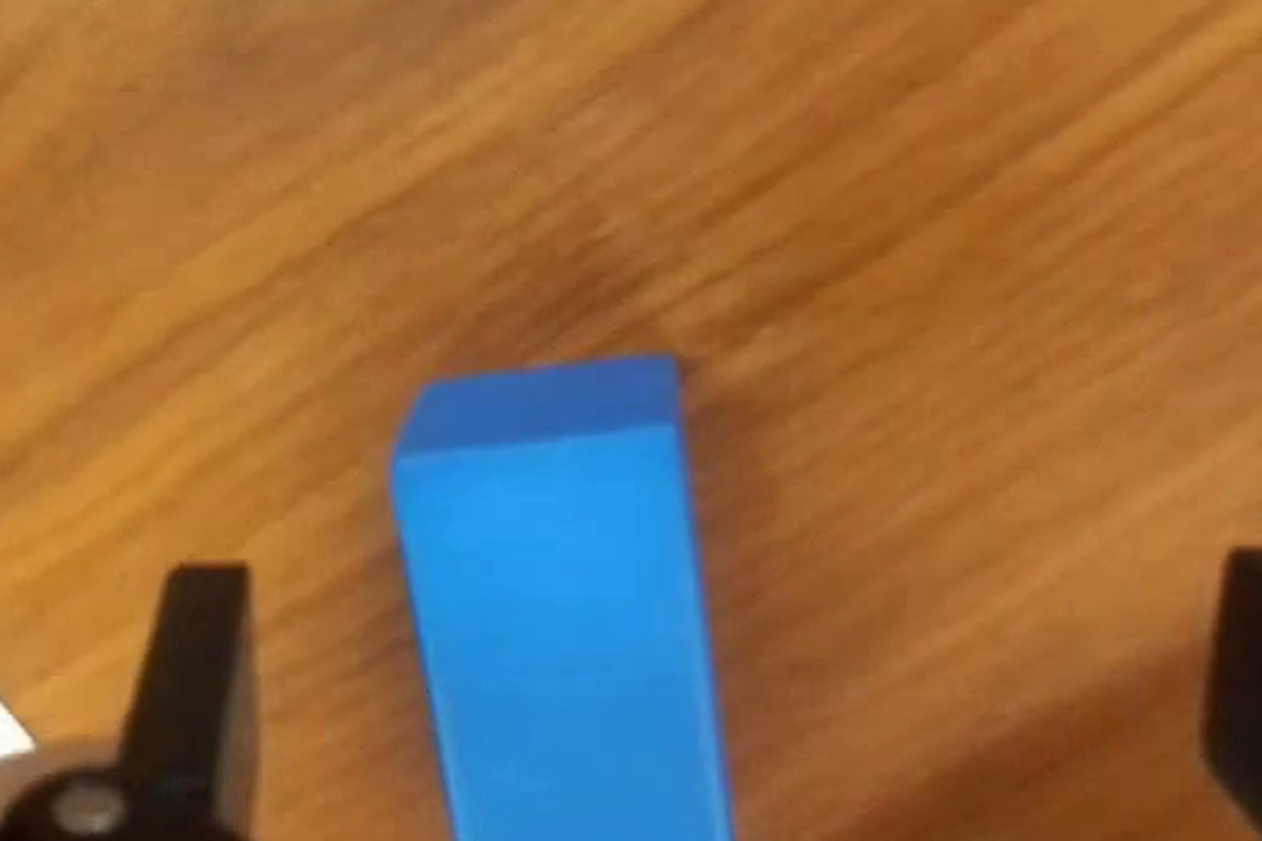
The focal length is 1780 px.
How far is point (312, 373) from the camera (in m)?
0.210
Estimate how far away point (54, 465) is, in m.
0.218
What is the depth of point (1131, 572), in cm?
20.3
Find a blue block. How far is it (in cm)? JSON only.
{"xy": [572, 693], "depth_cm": 17.9}
